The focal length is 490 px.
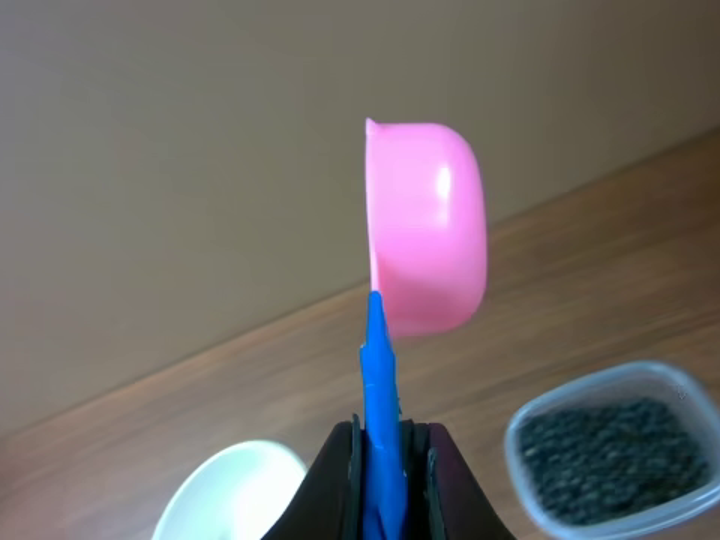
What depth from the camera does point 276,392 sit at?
64.3 cm

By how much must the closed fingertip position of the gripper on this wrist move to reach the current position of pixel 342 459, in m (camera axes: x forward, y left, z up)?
(-0.018, 0.009, 0.005)

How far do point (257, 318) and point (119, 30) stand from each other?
0.406 meters

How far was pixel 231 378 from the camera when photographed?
69.2 centimetres

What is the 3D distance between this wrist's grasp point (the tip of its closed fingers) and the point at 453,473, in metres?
0.025

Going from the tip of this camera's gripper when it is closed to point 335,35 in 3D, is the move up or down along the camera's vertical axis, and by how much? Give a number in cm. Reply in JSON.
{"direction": "up", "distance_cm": 26.1}

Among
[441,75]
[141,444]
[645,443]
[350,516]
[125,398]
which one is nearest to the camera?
[350,516]

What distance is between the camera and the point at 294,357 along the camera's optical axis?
66.8 centimetres

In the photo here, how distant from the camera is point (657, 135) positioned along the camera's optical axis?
23.62 inches

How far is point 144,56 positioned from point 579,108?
471mm

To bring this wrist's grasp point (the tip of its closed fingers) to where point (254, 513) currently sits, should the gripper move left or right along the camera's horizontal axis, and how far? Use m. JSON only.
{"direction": "left", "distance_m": 0.111}

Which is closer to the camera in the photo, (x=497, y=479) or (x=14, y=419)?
(x=497, y=479)

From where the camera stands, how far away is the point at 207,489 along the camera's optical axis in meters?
0.485

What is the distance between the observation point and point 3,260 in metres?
0.595

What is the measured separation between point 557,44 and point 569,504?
17.62 inches

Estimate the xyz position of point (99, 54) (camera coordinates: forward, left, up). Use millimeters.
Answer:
(455, 235, 196)

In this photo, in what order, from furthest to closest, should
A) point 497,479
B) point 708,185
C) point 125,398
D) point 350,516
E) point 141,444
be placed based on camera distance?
point 125,398 → point 141,444 → point 708,185 → point 497,479 → point 350,516

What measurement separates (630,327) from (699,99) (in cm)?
31.7

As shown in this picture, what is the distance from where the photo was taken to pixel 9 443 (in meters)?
0.811

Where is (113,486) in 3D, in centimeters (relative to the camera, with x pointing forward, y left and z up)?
(65.8, 32.2, -28.5)

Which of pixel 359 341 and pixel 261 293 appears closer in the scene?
pixel 359 341

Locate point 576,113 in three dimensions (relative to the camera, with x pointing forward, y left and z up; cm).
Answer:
(56.4, -26.1, 18.8)

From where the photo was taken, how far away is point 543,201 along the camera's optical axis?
651mm

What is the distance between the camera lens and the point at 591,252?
0.570m

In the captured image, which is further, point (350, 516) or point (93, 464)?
point (93, 464)

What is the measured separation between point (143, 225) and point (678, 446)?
23.31 inches

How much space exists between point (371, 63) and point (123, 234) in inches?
13.83
